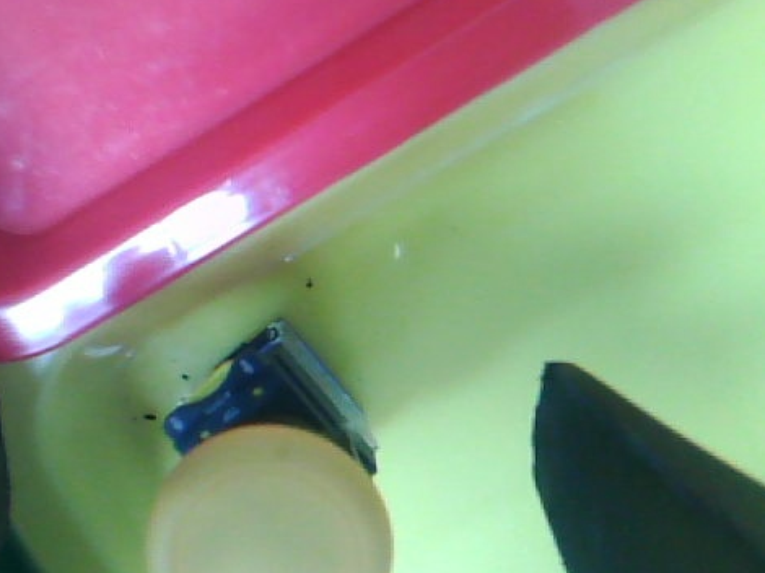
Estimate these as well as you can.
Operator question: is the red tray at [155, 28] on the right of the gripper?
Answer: nope
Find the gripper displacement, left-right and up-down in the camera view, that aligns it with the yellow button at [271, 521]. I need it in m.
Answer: left by 0.001m / down by 0.013m
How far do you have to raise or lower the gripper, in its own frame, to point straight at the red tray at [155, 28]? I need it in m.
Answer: up by 0.048m
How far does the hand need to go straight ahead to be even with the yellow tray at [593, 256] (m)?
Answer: 0.074m
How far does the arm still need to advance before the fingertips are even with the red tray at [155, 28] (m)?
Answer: 0.090m
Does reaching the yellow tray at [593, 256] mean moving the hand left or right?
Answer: right
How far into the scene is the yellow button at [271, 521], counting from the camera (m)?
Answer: 0.120m
